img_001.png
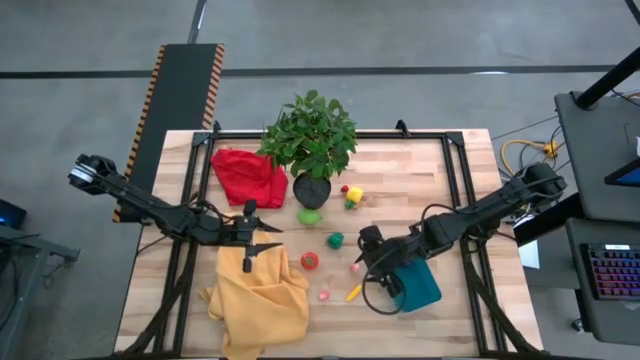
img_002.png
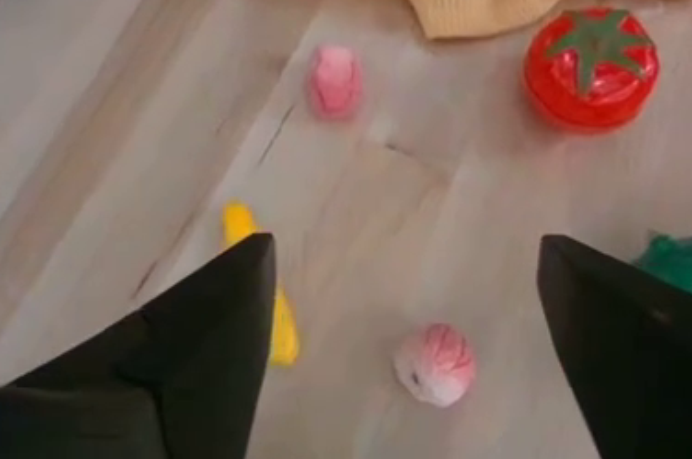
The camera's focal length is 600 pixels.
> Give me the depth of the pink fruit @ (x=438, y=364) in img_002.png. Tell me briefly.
Somewhere near 21.1cm.
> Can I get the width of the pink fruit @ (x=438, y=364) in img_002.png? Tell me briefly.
Around 2.9cm, I'd say.
